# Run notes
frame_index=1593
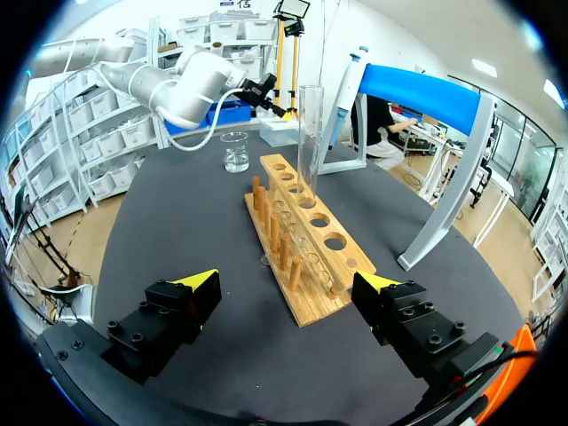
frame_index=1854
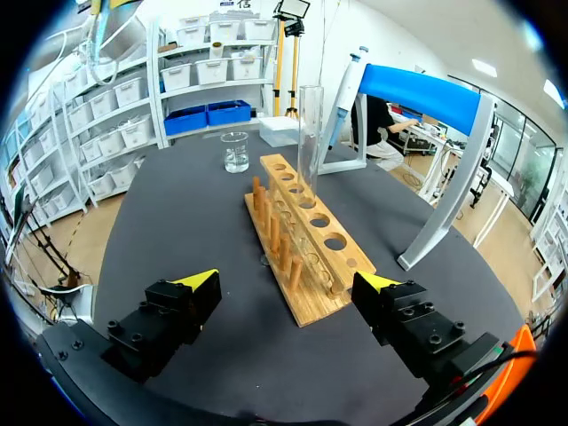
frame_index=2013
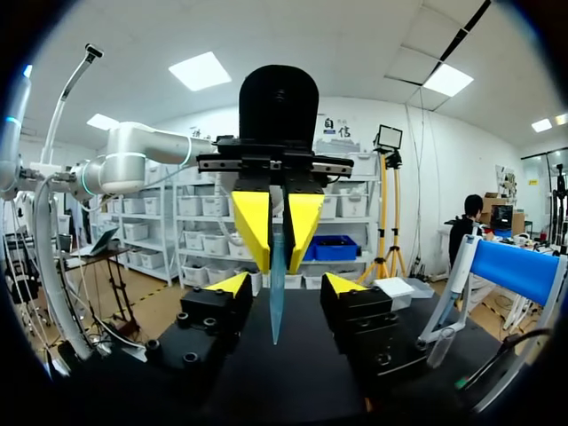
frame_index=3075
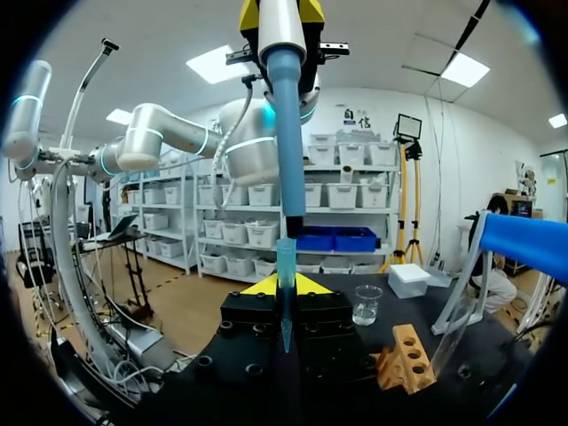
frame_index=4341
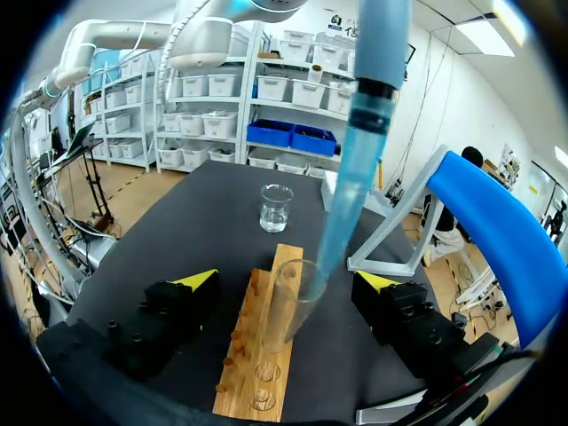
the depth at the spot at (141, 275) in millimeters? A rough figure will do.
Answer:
approx. 235 mm
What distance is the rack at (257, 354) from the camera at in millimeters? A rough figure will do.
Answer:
approx. 126 mm
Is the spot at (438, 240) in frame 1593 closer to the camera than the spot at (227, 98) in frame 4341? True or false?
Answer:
true
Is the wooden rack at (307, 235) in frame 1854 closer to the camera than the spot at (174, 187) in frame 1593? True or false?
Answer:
true
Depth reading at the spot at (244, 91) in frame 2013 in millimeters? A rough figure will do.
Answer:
approx. 131 mm
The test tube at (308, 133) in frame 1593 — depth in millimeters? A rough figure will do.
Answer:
approx. 150 mm
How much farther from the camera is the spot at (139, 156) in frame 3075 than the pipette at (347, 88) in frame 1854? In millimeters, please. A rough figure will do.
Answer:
67 mm
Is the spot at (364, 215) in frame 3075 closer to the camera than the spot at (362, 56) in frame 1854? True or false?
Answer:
false
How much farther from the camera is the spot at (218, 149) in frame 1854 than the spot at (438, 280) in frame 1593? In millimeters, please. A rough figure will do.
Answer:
334 mm
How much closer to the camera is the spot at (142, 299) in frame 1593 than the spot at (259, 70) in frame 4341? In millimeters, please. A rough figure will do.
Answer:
1378 mm
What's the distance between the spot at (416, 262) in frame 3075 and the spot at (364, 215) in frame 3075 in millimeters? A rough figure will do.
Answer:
approx. 1009 mm
